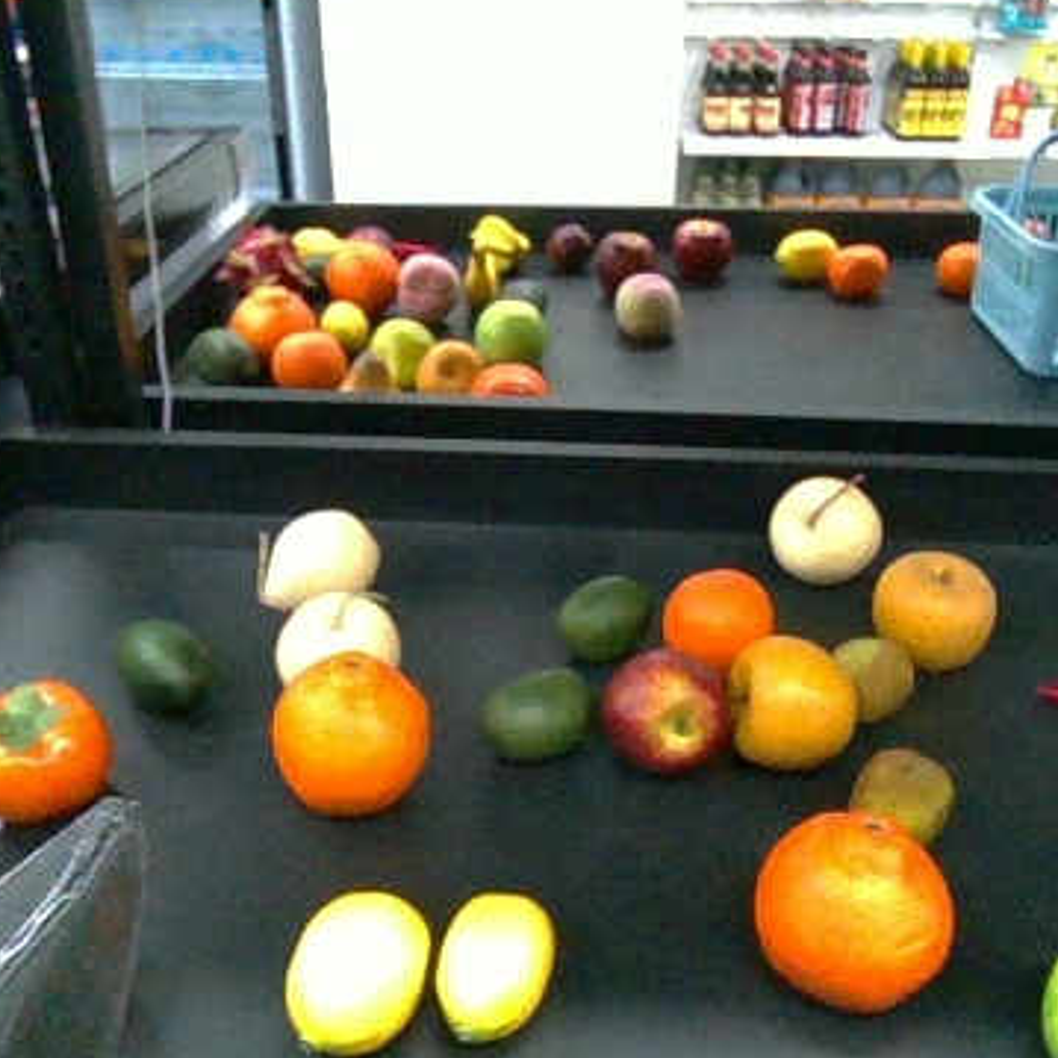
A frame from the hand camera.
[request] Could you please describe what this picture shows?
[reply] Assorted fruits are spread over two black display surfaces, with a basket at the right and bottles on a white shelf in the background.
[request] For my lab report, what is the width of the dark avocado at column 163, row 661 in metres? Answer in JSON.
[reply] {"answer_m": 0.077}
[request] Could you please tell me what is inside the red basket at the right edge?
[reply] The basket is blue, not red.
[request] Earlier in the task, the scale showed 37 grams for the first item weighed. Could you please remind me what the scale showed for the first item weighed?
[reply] 37 grams.
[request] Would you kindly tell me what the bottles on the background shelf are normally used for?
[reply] They are normally used to hold and pour liquids.
